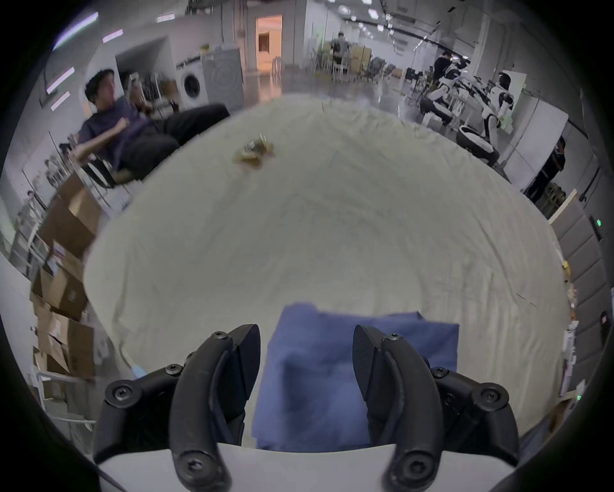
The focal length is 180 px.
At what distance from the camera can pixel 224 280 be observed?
0.223m

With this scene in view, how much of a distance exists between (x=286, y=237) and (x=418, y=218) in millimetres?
256

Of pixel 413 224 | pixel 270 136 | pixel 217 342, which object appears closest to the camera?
pixel 217 342

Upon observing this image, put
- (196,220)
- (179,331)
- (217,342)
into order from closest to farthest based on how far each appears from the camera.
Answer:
(217,342) < (179,331) < (196,220)

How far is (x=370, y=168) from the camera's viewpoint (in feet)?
1.249

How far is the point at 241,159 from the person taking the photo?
1.173ft

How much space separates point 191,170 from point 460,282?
576 mm

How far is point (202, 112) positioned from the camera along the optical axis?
46.7cm

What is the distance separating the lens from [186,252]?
0.766 ft

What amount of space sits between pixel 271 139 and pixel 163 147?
304 mm

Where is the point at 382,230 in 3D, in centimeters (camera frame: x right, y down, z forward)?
(12.7, -2.7, 29.1)

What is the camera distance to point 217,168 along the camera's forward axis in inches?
13.14

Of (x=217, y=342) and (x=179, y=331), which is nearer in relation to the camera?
(x=217, y=342)

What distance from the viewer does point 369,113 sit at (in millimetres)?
612

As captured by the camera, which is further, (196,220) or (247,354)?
(196,220)

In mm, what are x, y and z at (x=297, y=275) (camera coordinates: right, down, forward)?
(-14, 40, 243)

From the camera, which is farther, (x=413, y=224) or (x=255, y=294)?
(x=413, y=224)

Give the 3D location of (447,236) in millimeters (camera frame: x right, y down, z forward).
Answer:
(281, -20, 295)

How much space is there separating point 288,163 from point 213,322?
33.5 cm

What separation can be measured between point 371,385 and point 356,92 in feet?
14.560

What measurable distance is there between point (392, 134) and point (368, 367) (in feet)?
2.221

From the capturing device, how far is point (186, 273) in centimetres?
22.0

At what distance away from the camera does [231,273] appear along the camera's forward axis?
229 millimetres
